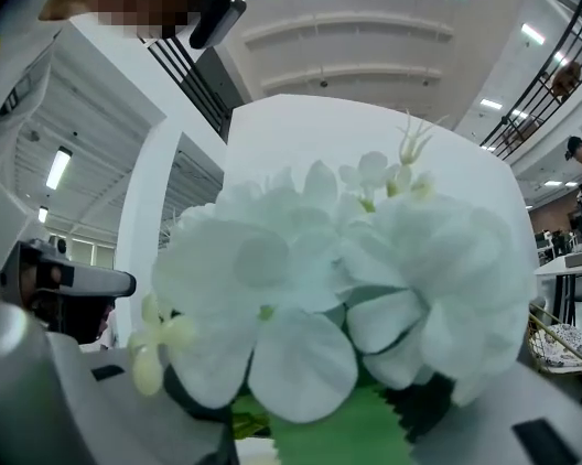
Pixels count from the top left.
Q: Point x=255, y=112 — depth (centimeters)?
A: I'd estimate 223.3 cm.
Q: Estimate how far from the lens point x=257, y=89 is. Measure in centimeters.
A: The depth is 371.6 cm.
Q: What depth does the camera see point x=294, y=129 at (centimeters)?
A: Approximately 193.5 cm.
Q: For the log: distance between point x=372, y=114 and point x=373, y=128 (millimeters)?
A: About 306 mm.
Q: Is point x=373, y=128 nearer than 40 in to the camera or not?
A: no
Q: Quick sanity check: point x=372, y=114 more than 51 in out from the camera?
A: yes
